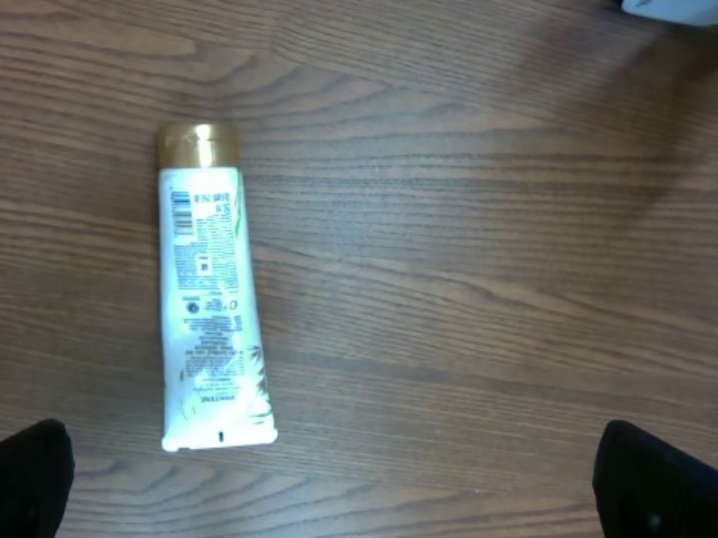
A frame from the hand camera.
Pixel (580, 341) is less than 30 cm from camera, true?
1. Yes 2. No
2
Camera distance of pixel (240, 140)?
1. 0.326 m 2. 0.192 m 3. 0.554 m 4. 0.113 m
1
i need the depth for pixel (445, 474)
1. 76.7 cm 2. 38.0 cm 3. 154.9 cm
2
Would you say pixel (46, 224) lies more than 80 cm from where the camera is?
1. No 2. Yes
1
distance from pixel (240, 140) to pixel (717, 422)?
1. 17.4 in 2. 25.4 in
1
